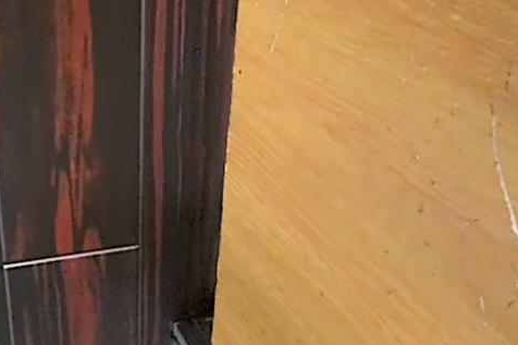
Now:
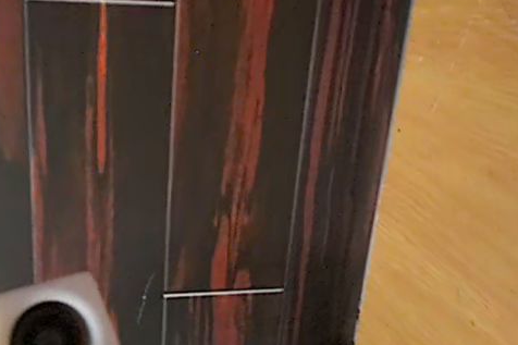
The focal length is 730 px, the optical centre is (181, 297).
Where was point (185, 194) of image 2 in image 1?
[13, 152]
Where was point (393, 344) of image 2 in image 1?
[249, 308]
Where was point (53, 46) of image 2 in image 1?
out of view
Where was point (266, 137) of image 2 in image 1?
[100, 81]
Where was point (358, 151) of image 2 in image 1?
[206, 89]
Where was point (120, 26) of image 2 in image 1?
out of view
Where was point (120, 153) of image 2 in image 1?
out of view
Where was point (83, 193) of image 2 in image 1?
out of view
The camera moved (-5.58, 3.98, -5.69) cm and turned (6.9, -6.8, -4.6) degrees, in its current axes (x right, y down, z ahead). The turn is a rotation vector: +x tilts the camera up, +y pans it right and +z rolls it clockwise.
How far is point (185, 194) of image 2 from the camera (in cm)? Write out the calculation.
Same point in image 1: (13, 152)
Lens distortion: small, but non-square pixels can throw off triangulation
Depth by eye: about 61.2 cm
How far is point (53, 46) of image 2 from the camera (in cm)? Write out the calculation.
Same point in image 1: out of view, so can't triangulate
Depth by eye: about 53.8 cm
